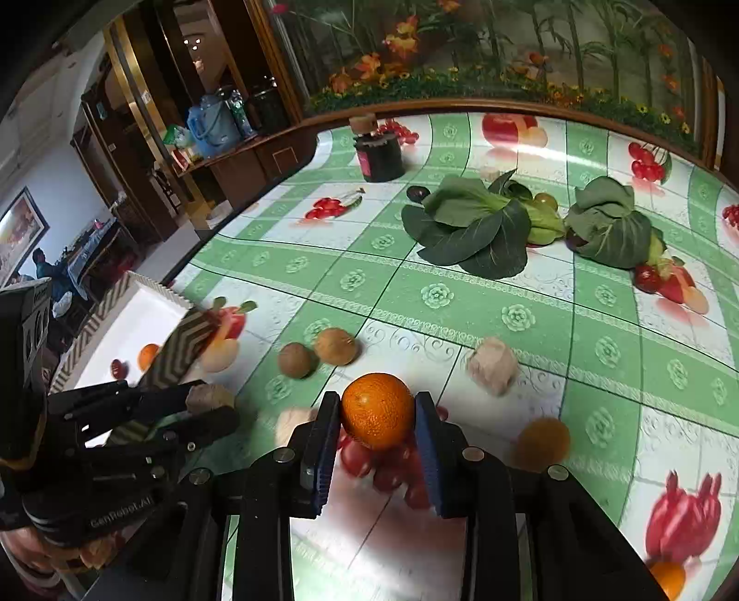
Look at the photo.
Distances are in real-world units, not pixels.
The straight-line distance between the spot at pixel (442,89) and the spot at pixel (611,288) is 1049 mm.
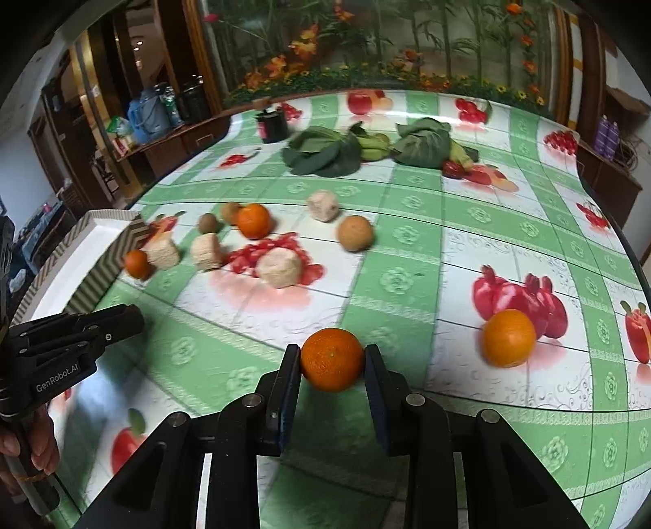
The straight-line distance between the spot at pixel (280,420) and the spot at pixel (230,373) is 81 mm.
